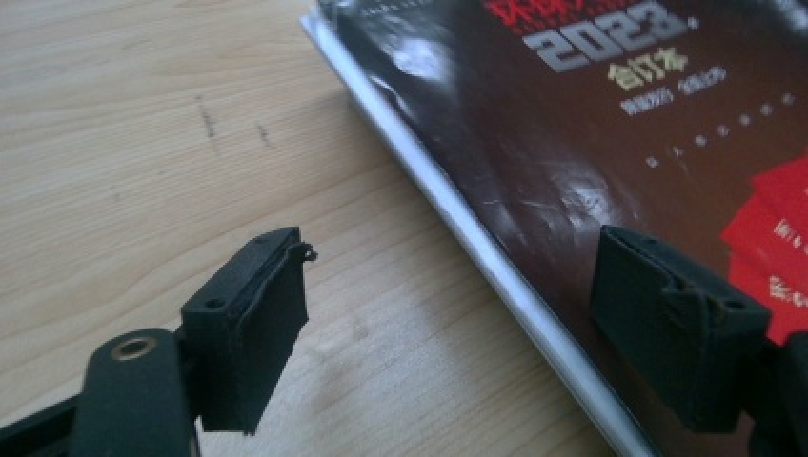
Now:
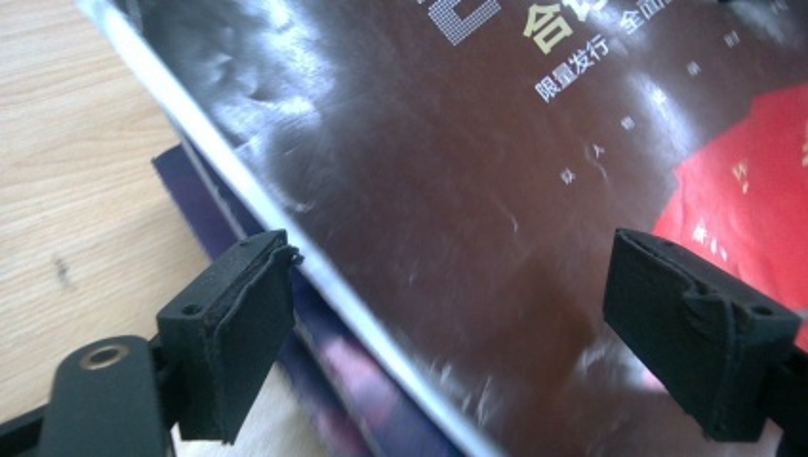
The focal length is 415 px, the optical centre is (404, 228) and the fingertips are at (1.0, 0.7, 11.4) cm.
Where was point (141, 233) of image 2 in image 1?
[318, 113]
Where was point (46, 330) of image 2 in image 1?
[258, 172]
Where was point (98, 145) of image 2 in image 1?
[277, 46]
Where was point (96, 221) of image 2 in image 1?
[283, 102]
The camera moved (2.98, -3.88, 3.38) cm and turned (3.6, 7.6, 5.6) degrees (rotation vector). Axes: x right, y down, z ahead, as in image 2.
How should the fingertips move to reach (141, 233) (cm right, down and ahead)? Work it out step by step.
Same point in image 1: (318, 113)
Lens distortion: small
Without the rotation = (318, 113) rotated by (-3.6, -7.6, -5.6) degrees = (250, 149)
Disparity in x = 250 − 141 = 109 px
Pixels from centre = 250 − 404 = -154 px
Depth = (focal length × move right − pixels from centre × move ahead) / disparity = (415 × 2.98 − (-154) × 3.38) / 109 = (1236.7 − (-520.52)) / 109 = 1757.22 / 109 = 16.1 cm
Right of the camera = (x − centre x) × depth / focal length = (141 − 404) × 16.1 / 415 = -10.2 cm
Down from the camera = (y − centre y) × depth / focal length = (233 − 228) × 16.1 / 415 = 0.2 cm
From the fingertips = (right, down, depth) − fingertips = (-10.2, 0.2, 16.1) − (1.0, 0.7, 11.4) = (-11.2, -0.5, 4.7) cm
Would closing now pinch that exact spot? no
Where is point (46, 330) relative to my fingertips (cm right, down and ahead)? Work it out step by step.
Same point in image 1: (258, 172)
Lens distortion: small
Without the rotation = (258, 172) rotated by (-3.6, -7.6, -5.6) degrees = (190, 214)
Disparity in x = 190 − 46 = 144 px
Pixels from centre = 190 − 404 = -214 px
Depth = (focal length × move right − pixels from centre × move ahead) / disparity = (415 × 2.98 − (-214) × 3.38) / 144 = (1236.7 − (-723.32)) / 144 = 1960.02 / 144 = 13.6 cm
Right of the camera ≈ -11.9 cm
Down from the camera ≈ 3.4 cm
From the fingertips = (right, down, depth) − fingertips = (-11.9, 3.4, 13.6) − (1.0, 0.7, 11.4) = (-12.9, 2.7, 2.2) cm
Would closing now pinch that exact spot? no
